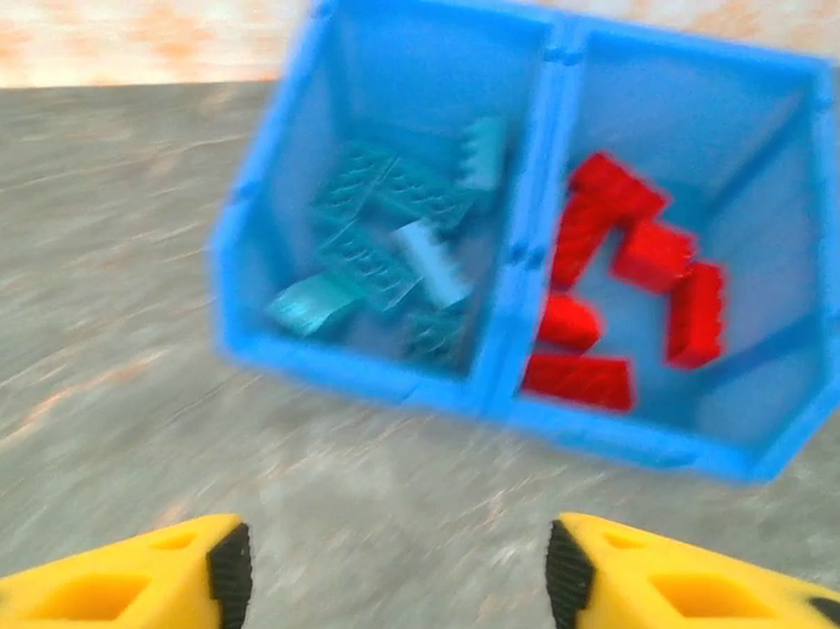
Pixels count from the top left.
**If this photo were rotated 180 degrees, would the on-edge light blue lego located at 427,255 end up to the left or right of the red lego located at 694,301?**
right

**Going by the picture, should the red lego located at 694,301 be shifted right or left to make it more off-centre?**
right

